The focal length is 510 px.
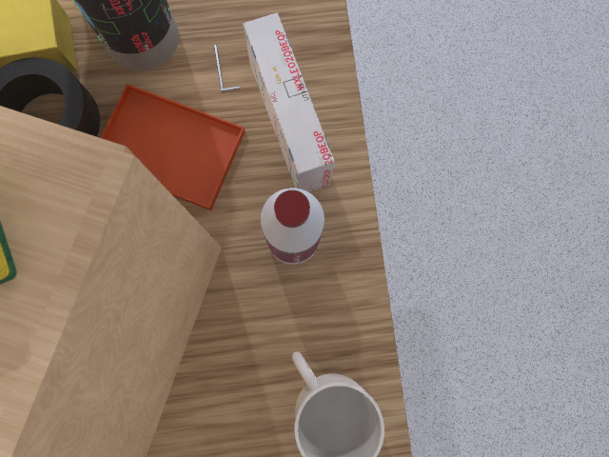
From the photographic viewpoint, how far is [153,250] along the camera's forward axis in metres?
0.35

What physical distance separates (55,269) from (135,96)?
0.40m

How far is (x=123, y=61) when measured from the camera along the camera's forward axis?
0.60 metres

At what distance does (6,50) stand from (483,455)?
142.5 centimetres

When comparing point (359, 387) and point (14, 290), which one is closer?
point (14, 290)

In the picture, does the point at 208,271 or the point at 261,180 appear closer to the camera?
the point at 208,271

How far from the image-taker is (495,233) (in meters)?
1.52

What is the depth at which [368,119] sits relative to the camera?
157.6cm

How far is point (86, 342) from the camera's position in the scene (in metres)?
0.28

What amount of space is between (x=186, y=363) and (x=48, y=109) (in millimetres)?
338

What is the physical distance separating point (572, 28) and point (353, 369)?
5.142ft

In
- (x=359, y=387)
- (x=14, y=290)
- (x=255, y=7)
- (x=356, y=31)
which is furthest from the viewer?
(x=356, y=31)

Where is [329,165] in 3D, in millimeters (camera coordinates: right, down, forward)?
(25, -63, 515)

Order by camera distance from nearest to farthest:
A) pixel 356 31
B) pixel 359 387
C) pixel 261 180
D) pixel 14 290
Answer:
pixel 14 290, pixel 359 387, pixel 261 180, pixel 356 31

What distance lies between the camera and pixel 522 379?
144.0 cm

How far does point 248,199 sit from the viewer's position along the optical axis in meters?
0.59

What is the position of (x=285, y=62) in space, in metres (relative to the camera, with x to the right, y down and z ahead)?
(-0.019, -0.171, 0.528)

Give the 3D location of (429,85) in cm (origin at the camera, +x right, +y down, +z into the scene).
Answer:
(38.9, -44.6, 160.0)

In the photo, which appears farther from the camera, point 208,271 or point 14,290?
point 208,271

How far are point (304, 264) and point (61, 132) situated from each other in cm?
34.6

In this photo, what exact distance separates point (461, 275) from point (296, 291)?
3.389 feet

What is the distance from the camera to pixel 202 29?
0.63m

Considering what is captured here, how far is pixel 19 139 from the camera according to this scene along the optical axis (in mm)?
268
